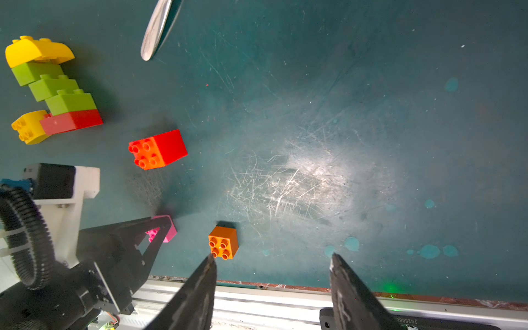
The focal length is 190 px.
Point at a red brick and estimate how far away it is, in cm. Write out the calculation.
Position in the image: (158, 148)
Opposite edges: (135, 158), (184, 144)
Size in pixels = sqrt((184 - 135)^2 + (158 - 144)^2) = 51 px
True size ≈ 5.9 cm
Depth = focal length * true size / size in pixels = 190 * 5.9 / 51 = 22.0 cm
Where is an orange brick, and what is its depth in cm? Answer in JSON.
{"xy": [223, 242], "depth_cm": 23.9}
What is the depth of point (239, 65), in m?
0.18
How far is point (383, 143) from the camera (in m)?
0.17
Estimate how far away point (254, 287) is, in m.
0.28
